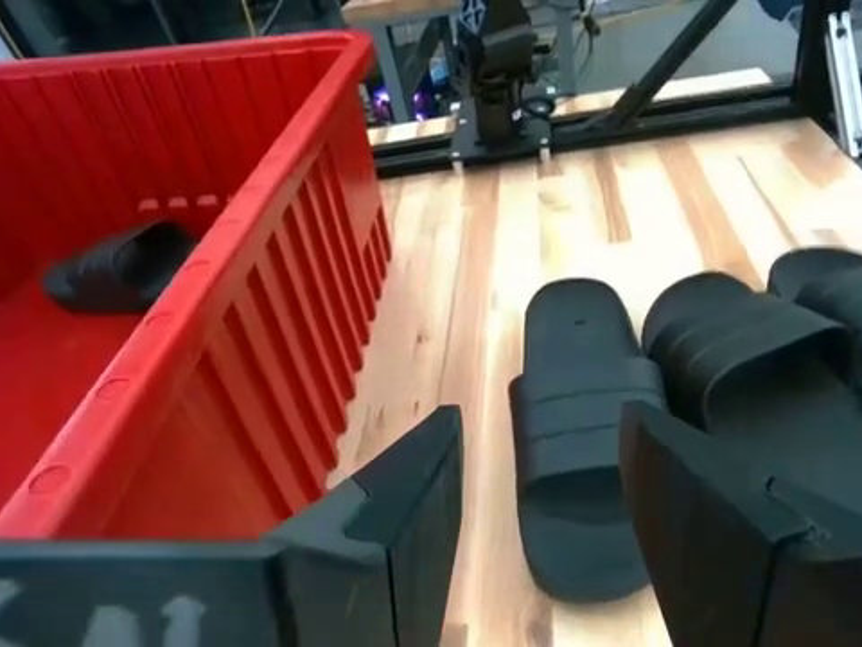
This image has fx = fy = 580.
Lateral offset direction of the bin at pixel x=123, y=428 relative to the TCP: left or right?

left

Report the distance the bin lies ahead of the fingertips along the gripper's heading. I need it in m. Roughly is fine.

0.05 m

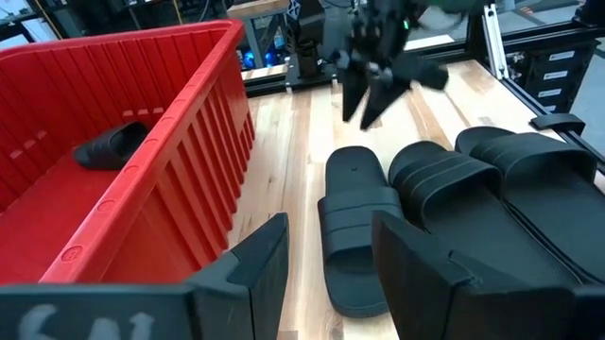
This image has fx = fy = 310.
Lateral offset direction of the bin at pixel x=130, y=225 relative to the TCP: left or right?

left

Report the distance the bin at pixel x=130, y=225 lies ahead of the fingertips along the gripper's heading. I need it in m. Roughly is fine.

0.06 m

